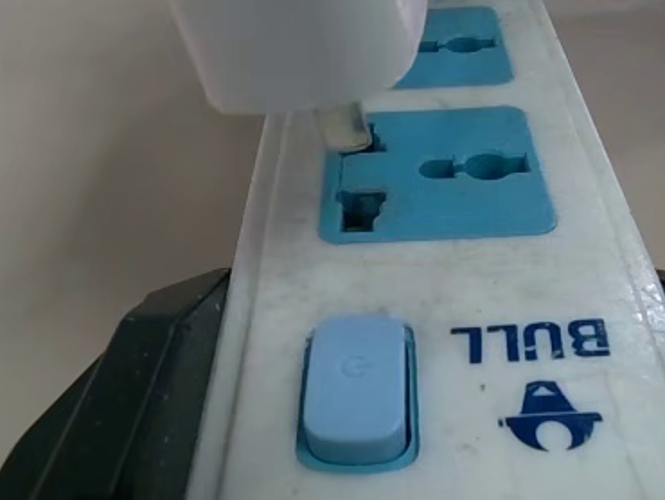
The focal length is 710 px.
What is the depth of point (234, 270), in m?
0.09
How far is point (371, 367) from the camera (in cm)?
7.4
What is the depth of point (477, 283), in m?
0.09
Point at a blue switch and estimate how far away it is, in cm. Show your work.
Location: (356, 425)
Endpoints: (304, 392), (412, 392)
Size in the image = 412 − 304 = 108 px
Physical size ≈ 1.1 cm
Depth = focal length × physical size ÷ size in the image = 710 × 1.1 ÷ 108 = 7.2 cm
